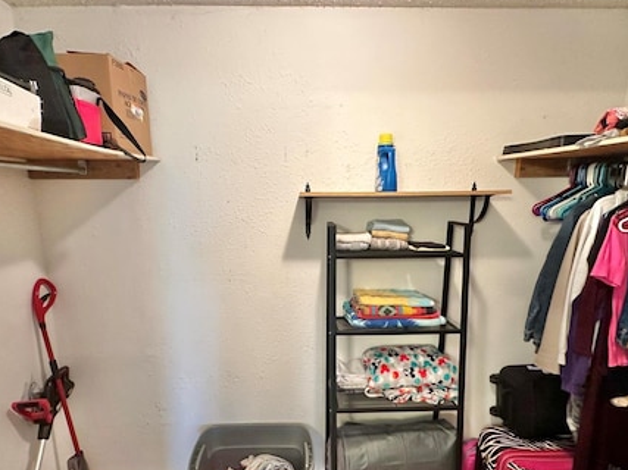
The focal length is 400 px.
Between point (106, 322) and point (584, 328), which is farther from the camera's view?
point (106, 322)

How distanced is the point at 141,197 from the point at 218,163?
38cm

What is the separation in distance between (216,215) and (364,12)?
41.8 inches

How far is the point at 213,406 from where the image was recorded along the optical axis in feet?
6.24

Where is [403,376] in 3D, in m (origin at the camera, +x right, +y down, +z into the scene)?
(0.38, 0.61, 1.68)

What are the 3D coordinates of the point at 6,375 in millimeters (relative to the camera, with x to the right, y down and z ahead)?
(-1194, 548, 1479)

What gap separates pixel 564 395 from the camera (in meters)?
1.80

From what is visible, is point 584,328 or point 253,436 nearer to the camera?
point 584,328

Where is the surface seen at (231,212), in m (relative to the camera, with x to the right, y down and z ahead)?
(-0.38, -0.09, 1.82)

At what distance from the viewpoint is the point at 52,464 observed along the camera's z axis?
1.73 metres

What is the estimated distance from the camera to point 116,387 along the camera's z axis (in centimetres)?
187

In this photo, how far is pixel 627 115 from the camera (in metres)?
1.38

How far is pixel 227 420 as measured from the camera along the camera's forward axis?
1910mm

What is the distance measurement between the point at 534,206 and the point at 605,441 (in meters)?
0.97

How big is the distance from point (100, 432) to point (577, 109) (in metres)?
2.68

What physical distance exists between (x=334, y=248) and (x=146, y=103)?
3.37ft

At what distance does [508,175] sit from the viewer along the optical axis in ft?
6.16

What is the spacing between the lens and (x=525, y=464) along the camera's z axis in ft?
5.39

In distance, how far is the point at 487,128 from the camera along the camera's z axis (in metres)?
1.86

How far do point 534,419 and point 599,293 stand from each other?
0.74 metres

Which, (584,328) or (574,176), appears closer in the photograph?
(584,328)
